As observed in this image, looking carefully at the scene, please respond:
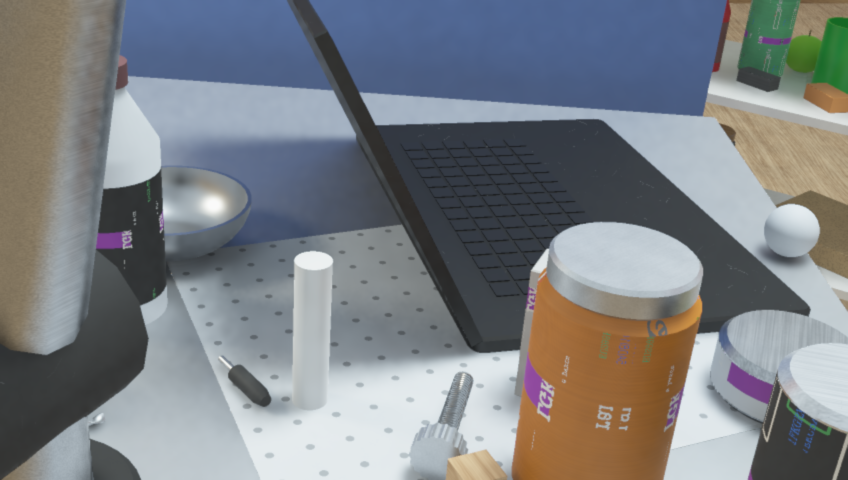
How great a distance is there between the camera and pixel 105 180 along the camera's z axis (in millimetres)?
593

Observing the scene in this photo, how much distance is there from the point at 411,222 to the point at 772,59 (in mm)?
1203

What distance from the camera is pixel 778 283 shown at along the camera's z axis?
73.0cm

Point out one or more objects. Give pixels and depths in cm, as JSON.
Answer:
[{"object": "cylinder", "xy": [311, 329], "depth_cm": 55.8}, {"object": "laptop", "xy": [525, 202], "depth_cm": 81.7}]

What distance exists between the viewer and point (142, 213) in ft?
2.016

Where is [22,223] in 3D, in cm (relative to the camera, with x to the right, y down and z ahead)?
(-13.6, -0.6, 35.4)

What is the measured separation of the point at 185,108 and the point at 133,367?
577 millimetres

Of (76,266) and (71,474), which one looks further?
(71,474)

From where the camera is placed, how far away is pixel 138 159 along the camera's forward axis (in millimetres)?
598

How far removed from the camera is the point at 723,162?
0.958 metres

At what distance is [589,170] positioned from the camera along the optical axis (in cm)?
88.6

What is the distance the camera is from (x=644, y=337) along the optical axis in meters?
0.454

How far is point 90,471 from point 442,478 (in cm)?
17.6

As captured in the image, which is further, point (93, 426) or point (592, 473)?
point (93, 426)

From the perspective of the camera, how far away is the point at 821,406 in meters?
0.410

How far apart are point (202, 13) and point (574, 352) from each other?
0.756 meters

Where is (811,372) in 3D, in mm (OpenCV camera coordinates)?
(160, 55, 431)

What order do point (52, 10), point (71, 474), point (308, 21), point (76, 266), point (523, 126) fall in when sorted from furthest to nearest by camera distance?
1. point (523, 126)
2. point (308, 21)
3. point (71, 474)
4. point (76, 266)
5. point (52, 10)
